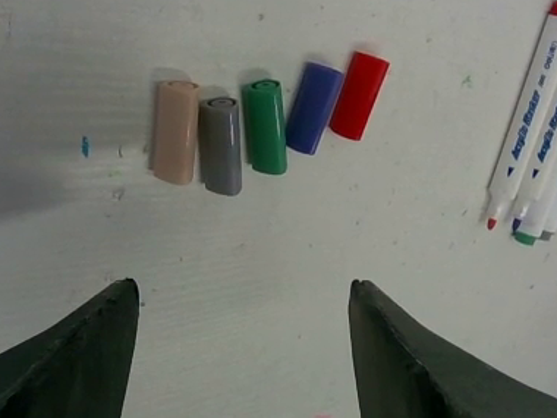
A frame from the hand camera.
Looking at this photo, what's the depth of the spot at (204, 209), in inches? 7.8
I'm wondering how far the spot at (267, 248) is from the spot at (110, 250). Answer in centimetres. 6.2
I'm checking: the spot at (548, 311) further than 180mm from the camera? yep
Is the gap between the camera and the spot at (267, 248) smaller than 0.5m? yep
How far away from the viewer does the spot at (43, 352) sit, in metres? 0.097
